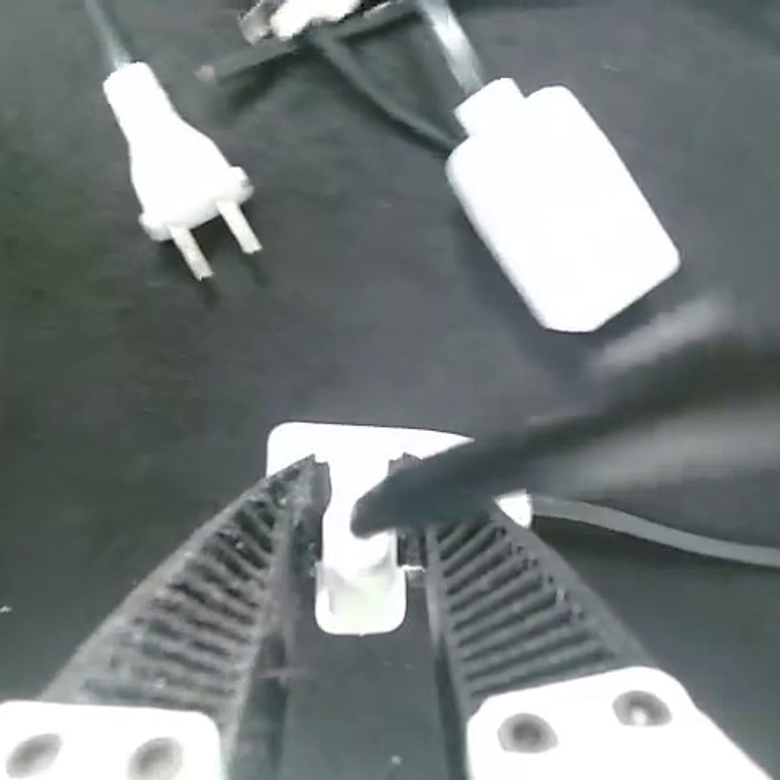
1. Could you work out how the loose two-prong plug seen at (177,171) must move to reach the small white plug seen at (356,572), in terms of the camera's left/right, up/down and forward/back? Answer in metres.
0.044 m to the right, then 0.078 m down, then 0.050 m back
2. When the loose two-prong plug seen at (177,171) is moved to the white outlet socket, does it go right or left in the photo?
Right
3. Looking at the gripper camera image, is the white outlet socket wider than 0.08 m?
Nope
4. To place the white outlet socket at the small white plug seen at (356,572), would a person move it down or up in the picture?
Down
